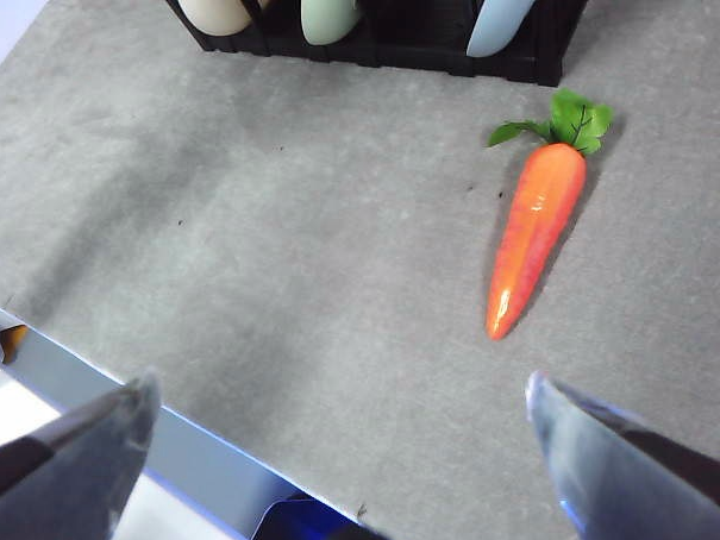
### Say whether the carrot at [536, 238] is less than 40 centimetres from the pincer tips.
Yes.

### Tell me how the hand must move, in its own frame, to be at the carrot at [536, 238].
Right: 12.5 centimetres / down: 2.9 centimetres / forward: 22.9 centimetres.

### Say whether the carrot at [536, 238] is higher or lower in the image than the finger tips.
Higher.

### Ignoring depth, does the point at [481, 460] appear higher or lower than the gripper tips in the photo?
Lower.

